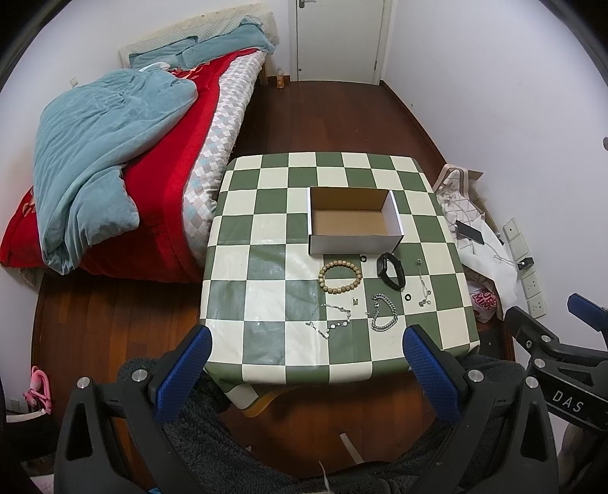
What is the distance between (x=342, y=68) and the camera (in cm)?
170.3

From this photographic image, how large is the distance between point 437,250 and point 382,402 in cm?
55.9

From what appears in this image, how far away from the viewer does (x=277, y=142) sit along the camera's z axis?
130.2 cm

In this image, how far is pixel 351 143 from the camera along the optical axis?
4.308ft

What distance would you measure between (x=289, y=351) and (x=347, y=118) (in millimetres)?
1634

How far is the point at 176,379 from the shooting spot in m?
0.069

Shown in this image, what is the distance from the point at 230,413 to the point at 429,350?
811 mm

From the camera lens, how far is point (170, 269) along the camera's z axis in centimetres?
59.8

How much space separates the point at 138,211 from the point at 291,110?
4.858 ft

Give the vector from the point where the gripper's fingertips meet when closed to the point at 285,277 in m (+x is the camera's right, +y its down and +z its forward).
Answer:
(-0.039, 0.001, 0.303)

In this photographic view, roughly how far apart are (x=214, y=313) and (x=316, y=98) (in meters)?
1.899

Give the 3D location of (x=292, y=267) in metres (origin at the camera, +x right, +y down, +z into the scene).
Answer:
(-0.025, 0.018, 0.443)

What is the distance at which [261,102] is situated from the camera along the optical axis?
158.8 centimetres

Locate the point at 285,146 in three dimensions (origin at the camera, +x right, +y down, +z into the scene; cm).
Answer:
(-12.3, -66.3, 128.0)

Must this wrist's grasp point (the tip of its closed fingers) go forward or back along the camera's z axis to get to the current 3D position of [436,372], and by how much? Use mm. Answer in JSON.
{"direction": "back", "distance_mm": 59}

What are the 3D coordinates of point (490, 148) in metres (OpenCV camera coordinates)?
(0.869, -0.516, 0.750)

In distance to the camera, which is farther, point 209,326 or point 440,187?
point 440,187

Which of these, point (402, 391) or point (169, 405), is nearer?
point (169, 405)

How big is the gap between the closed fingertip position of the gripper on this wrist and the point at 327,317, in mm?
280

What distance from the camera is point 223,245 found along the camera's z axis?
46.3cm

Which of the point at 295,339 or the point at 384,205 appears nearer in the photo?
the point at 295,339

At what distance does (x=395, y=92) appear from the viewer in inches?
63.18

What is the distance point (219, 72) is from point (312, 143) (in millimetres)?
728

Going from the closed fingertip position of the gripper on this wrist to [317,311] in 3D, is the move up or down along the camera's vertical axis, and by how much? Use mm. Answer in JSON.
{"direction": "down", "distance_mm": 60}

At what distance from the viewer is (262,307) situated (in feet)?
1.330

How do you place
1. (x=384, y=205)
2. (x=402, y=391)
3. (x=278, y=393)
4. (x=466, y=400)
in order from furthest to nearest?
(x=402, y=391) → (x=384, y=205) → (x=278, y=393) → (x=466, y=400)

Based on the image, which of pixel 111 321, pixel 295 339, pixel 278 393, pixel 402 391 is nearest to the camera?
pixel 295 339
